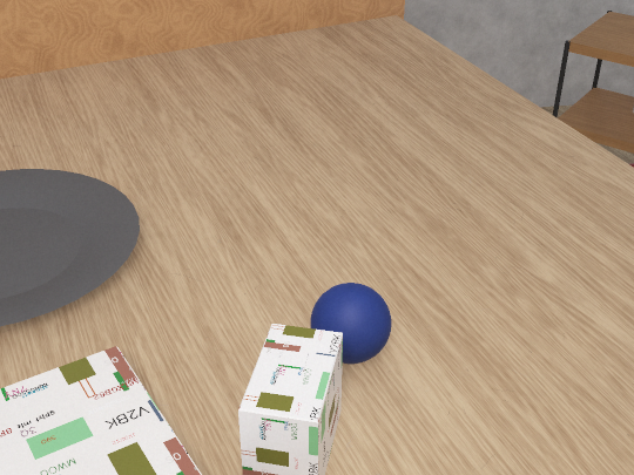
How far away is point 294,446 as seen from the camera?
1.568 ft

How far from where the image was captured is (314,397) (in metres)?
0.479

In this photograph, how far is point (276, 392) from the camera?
0.482 metres

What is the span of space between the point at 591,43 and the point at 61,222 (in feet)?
3.281

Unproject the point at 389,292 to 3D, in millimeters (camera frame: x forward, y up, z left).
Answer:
(673, -44, -57)

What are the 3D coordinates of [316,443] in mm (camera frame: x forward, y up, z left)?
(473, -115, 0)

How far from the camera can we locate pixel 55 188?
785 millimetres

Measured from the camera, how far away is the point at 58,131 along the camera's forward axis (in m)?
0.906

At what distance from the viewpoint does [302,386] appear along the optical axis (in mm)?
486

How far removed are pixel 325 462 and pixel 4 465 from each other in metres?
0.190

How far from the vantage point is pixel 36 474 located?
487 mm

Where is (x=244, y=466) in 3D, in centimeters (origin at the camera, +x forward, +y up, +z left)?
(49.6, -13.4, 4.2)

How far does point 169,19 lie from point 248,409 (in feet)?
2.372

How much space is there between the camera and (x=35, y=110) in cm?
94.9

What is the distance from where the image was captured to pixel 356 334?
569mm

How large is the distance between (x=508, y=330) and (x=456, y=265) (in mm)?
87
